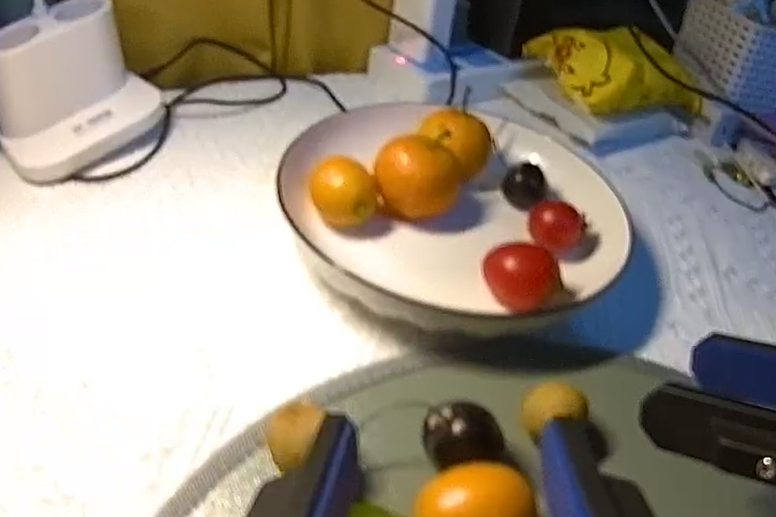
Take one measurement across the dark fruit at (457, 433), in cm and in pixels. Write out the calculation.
Physical size ≈ 2.5 cm
Edges: (422, 439), (499, 427)
Size in the image = √((499 - 422)² + (439 - 427)²) = 78 px
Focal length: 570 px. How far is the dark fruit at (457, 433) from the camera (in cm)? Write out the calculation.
Distance from the camera = focal length · physical size / size in the image = 570 · 2.5 / 78 = 18.3 cm
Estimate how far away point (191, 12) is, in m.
0.336
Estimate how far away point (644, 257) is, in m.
0.315
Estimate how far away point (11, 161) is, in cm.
26.2
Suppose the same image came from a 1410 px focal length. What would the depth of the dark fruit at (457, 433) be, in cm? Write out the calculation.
Distance from the camera = focal length · physical size / size in the image = 1410 · 2.5 / 78 = 45.2 cm
